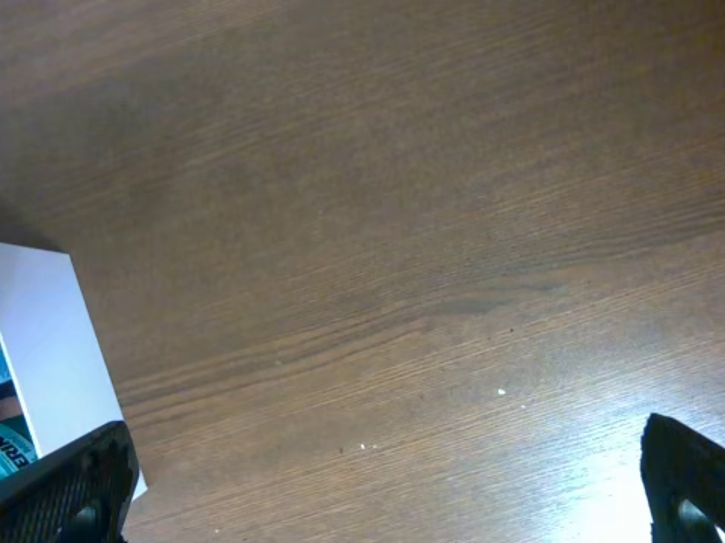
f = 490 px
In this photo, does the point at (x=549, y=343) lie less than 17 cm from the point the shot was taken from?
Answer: no
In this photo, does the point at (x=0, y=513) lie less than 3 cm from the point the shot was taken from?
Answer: no
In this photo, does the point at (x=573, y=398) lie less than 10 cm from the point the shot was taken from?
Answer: no
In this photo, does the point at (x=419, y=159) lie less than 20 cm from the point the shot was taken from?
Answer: no
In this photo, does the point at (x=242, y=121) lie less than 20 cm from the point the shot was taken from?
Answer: no
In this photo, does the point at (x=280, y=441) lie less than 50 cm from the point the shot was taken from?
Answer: yes
